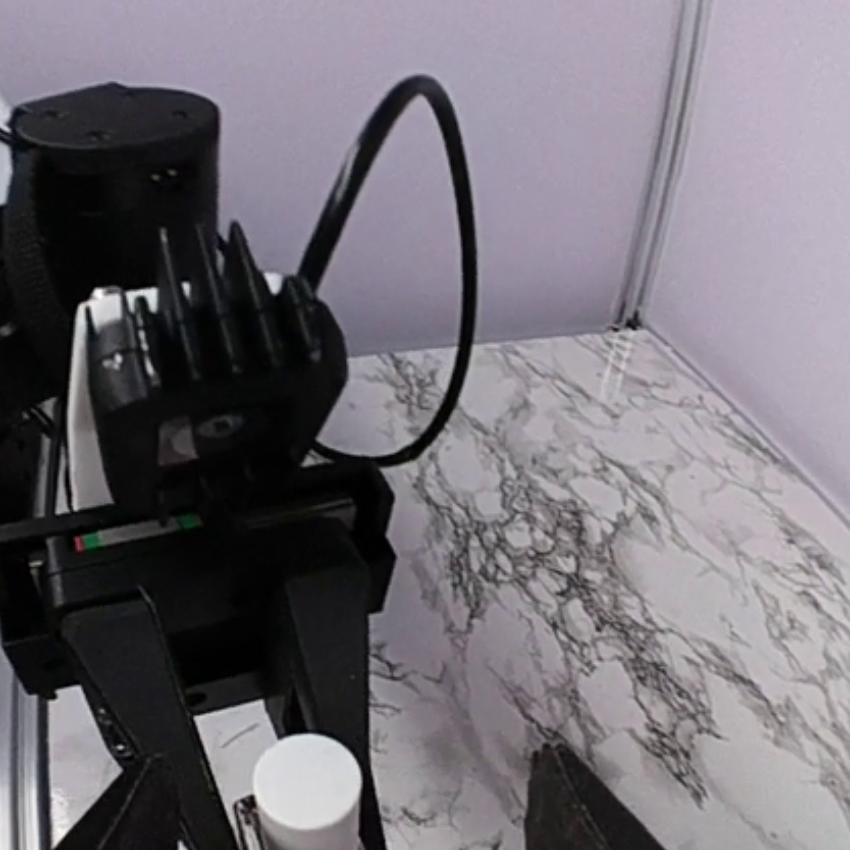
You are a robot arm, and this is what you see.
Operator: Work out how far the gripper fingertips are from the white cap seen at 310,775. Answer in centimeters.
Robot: roughly 0.9 centimeters
